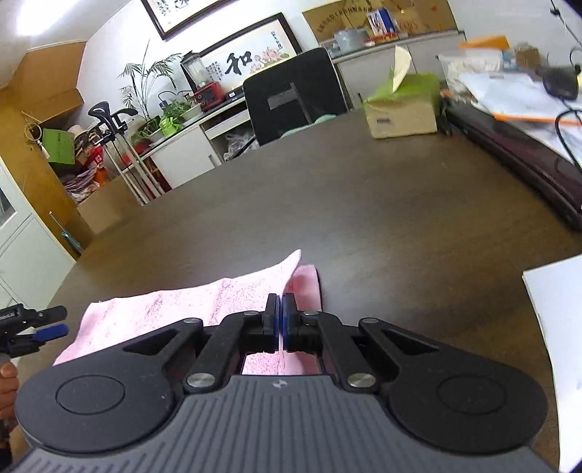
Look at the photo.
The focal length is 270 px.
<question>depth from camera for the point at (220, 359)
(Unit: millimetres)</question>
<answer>64mm.</answer>
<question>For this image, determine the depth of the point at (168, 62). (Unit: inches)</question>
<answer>57.6in.</answer>
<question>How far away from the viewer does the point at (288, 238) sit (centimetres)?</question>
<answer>23.2cm.</answer>
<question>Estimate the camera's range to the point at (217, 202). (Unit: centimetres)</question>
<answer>37.2cm.</answer>
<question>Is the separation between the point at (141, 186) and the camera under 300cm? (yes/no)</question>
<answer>Yes.</answer>
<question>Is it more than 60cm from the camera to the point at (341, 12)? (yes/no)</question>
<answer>Yes.</answer>
